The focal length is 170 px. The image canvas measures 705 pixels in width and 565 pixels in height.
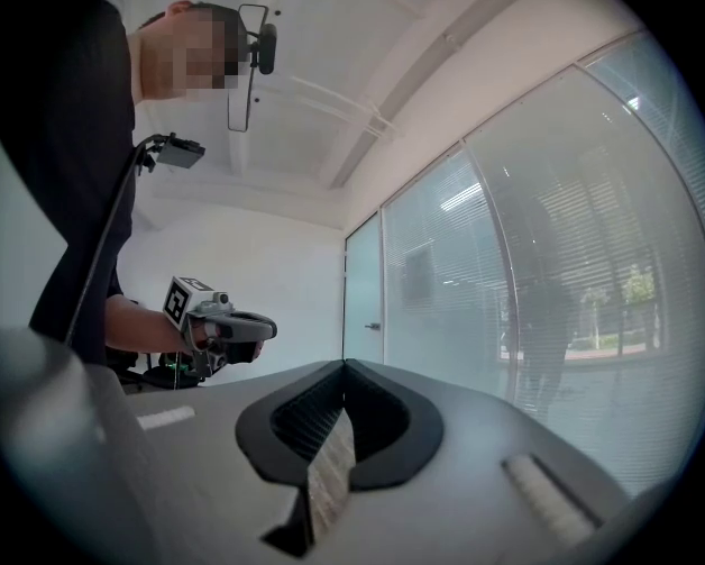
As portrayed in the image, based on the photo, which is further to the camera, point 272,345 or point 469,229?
point 272,345

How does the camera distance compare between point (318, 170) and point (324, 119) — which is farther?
point (318, 170)

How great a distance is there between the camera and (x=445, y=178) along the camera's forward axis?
3.383ft

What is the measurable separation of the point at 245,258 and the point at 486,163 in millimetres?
2528

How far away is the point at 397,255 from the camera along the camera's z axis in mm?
1444

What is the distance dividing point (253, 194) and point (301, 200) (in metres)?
0.735

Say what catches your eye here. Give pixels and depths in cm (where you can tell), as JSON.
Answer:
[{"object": "blinds", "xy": [552, 243]}, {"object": "frosted door", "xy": [363, 310], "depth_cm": 184.2}]

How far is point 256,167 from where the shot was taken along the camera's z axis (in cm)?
210.4

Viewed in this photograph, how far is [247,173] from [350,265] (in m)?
2.182

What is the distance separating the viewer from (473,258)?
2.834 ft

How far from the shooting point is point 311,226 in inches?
93.06

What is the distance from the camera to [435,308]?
1.070m

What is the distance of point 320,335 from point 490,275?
74.94 inches

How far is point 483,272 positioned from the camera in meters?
0.803

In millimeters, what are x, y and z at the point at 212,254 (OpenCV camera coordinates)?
(-1787, -351, 1780)

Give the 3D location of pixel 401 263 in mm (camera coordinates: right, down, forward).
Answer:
(414, -161, 1405)

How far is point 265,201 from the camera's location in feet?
7.115

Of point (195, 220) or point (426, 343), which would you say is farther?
point (195, 220)
